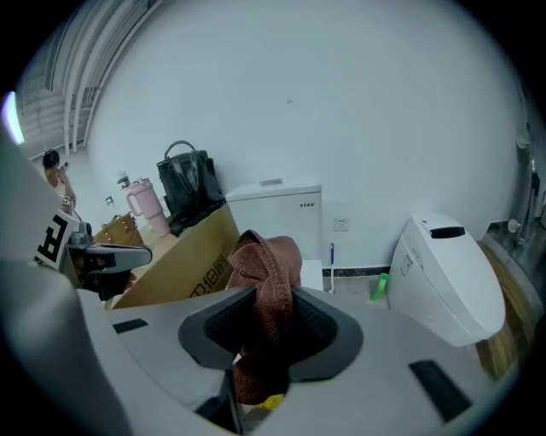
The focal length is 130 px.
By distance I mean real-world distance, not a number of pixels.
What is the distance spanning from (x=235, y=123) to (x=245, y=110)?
0.262 feet

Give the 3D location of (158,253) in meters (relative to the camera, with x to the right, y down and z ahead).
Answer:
(-0.378, 0.108, 0.335)

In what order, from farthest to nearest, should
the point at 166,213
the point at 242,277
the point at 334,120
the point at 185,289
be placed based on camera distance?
1. the point at 166,213
2. the point at 334,120
3. the point at 185,289
4. the point at 242,277

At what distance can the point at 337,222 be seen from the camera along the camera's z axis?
643mm

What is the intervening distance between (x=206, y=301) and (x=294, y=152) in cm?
59.6

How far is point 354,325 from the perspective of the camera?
0.147ft

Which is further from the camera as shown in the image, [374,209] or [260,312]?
[374,209]

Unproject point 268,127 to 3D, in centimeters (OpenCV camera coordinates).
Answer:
(-2.1, -41.4, 49.5)

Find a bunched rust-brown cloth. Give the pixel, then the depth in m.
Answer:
(266, 273), 0.104 m

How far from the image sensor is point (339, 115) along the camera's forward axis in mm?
404

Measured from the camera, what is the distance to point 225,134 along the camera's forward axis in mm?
546

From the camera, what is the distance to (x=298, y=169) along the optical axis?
0.560m

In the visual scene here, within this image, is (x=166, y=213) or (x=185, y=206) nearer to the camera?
(x=185, y=206)

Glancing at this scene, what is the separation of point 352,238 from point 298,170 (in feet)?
1.586

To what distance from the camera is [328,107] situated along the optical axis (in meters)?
0.400

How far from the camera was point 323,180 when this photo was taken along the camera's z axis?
22.05 inches

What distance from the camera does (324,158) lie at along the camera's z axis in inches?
20.10

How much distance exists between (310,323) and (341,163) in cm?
60.6
